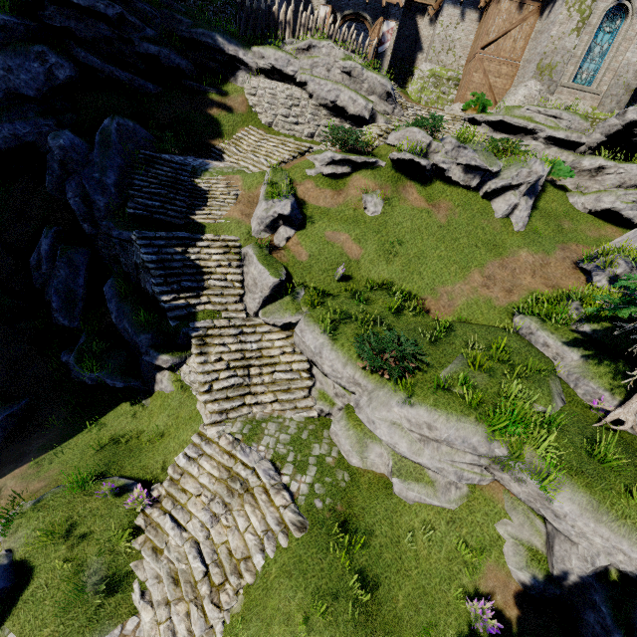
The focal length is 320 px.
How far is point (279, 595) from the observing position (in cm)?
657

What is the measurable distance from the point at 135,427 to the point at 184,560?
4.84 metres

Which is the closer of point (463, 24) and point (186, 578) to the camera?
point (186, 578)

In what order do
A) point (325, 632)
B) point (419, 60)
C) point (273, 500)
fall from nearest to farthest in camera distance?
point (325, 632) < point (273, 500) < point (419, 60)

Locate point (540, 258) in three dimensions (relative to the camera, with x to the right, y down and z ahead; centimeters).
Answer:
(1033, -280, 1479)

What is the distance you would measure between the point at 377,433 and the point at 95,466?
843 centimetres

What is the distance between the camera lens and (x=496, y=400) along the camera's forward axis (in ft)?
27.7

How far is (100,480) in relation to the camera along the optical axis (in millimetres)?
9008

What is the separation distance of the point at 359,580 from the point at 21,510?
8.76 metres

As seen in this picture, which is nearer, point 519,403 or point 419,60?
point 519,403

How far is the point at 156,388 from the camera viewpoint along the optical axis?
11.3 metres

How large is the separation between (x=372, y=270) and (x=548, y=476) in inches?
376

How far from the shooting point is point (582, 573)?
20.6ft

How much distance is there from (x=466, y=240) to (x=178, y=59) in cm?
1848

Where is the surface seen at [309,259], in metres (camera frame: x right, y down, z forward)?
(-0.41, -2.55, 13.72)

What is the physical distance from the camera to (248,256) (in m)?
13.2

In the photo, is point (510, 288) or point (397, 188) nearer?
point (510, 288)

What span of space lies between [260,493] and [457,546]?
16.1ft

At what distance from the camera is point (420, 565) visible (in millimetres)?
7281

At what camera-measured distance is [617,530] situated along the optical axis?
6.03 metres

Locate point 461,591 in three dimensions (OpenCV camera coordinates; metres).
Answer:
(3.10, 5.93, 6.92)

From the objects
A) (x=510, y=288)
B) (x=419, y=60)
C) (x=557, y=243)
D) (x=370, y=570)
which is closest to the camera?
(x=370, y=570)

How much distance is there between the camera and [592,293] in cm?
1149
